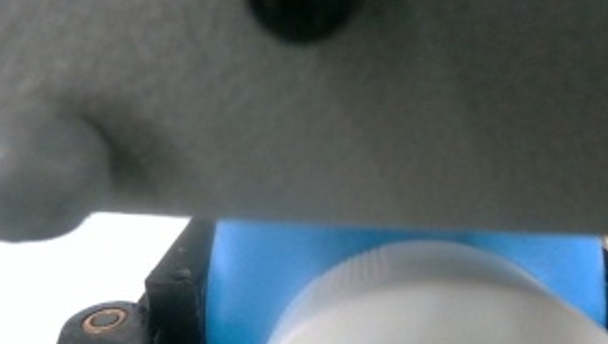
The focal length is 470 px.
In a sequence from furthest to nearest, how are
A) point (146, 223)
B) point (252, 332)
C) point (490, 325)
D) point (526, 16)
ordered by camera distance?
point (146, 223) > point (252, 332) > point (490, 325) > point (526, 16)

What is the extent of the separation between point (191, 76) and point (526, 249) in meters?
0.071

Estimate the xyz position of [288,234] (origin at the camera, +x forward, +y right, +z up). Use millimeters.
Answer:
(88, -3, -12)

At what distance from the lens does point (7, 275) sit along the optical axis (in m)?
0.333

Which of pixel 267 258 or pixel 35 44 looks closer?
pixel 35 44

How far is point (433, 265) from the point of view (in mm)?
74

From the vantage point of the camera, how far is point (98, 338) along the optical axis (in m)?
0.086

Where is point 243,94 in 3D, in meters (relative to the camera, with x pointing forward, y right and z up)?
(0.040, -0.005, 0.006)

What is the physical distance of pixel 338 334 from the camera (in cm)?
6.6

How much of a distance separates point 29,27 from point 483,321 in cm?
6.1

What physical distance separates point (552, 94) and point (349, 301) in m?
0.044

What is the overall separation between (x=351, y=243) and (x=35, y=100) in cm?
5.6

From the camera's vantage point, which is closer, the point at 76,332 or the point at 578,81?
the point at 578,81

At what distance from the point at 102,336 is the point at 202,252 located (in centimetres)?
2.8

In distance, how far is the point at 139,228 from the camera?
1.090 feet

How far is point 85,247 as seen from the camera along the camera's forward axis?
0.332 m

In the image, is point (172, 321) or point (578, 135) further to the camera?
point (172, 321)

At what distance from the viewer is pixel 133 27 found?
1.49 inches

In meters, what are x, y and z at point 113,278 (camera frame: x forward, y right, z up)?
(0.332, -0.133, -0.075)

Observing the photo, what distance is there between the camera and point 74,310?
0.332 metres

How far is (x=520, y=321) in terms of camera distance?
0.203 ft

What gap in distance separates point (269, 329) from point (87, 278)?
288 mm

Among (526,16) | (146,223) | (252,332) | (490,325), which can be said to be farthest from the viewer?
(146,223)
